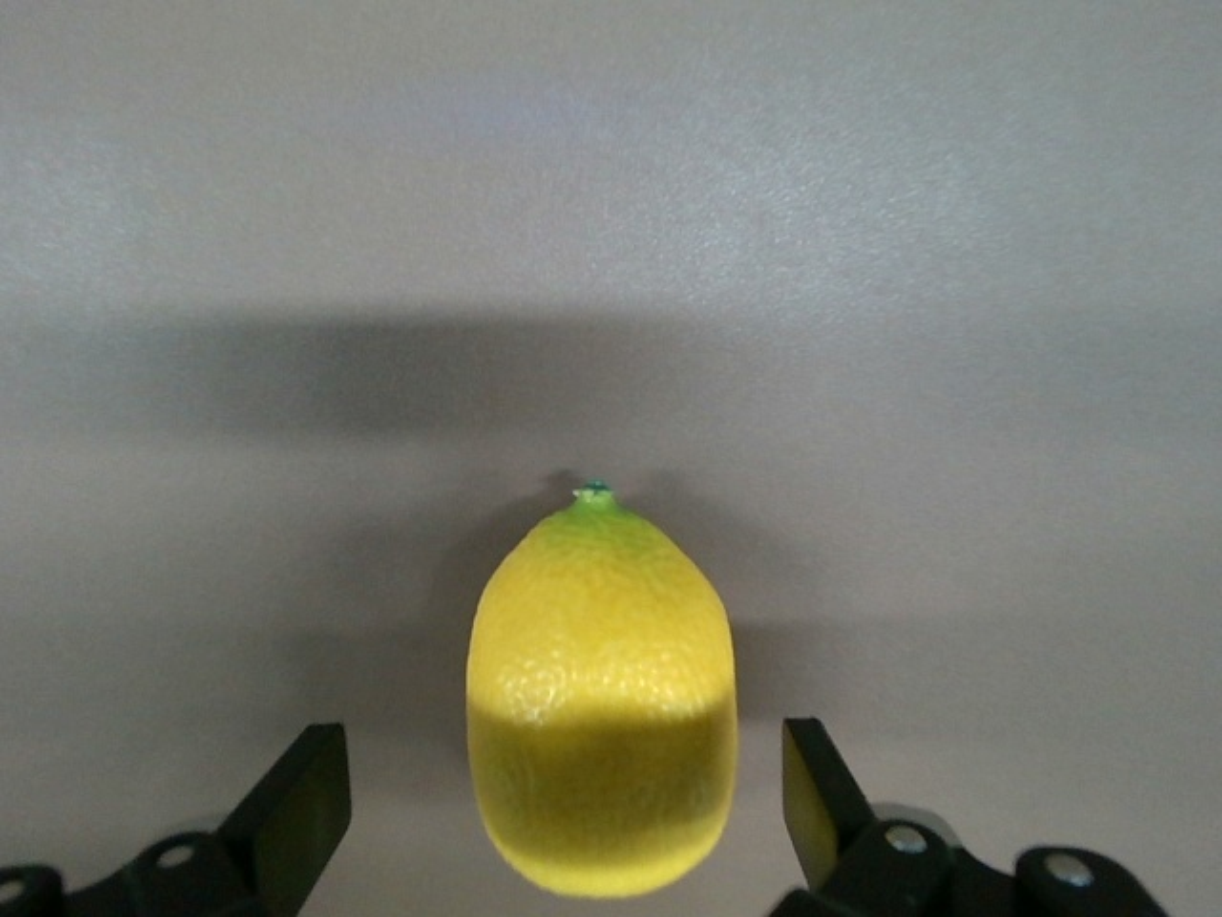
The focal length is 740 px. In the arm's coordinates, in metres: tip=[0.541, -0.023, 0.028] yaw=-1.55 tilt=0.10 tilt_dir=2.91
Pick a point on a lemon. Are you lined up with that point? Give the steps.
Lemon: pixel (600, 663)
Going straight down, the gripper lands at: (567, 730)
Error right in the picture ≈ 0.008 m
Error up in the picture ≈ 0.026 m
Picture right, in the arm's axes = (cos(yaw), sin(yaw)) = (cos(-1.55), sin(-1.55)) = (0.021, -1.000)
Picture up, in the arm's axes = (-sin(yaw), cos(yaw)) = (1.000, 0.021)
Move = error right × picture right + error up × picture up = 0.008 × (0.021, -1.000) + 0.026 × (1.000, 0.021) = (0.026, -0.007) m
Target = tip + move = (0.541, -0.023) + (0.026, -0.007) = (0.567, -0.030) m
Distance to move = √(0.026² + (-0.007)²) = 0.027 m
Lined up (within 0.02 m)? 0.027 ≥ 0.02, so no
